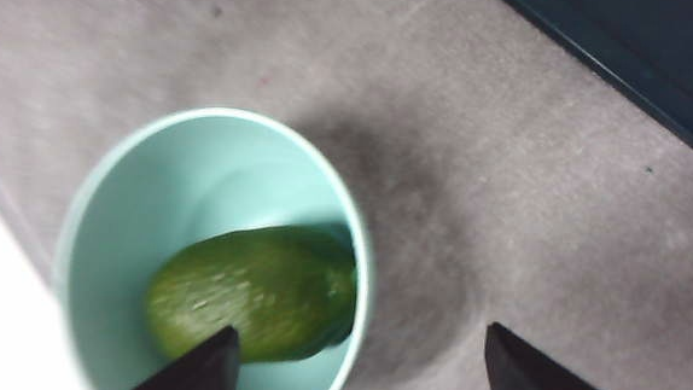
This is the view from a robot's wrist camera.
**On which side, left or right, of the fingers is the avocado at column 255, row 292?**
Left

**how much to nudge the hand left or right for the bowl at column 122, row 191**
Left: 9.0 cm

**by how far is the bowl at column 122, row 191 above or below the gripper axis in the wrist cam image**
Up: 0.5 cm

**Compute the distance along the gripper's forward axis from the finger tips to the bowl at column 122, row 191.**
9.0 cm

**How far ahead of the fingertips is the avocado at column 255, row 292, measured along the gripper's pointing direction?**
5.6 cm

